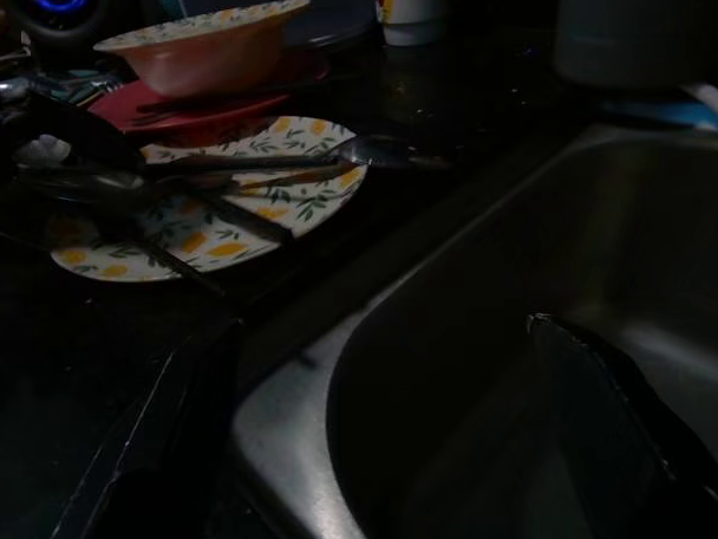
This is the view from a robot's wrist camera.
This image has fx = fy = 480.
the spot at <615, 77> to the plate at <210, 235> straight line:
29.5 centimetres
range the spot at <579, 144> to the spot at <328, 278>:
23.3 centimetres
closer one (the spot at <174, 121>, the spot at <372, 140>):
the spot at <372, 140>
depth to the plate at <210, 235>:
24.4 centimetres
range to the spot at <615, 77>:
33.3 centimetres
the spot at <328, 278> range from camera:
22.4 centimetres
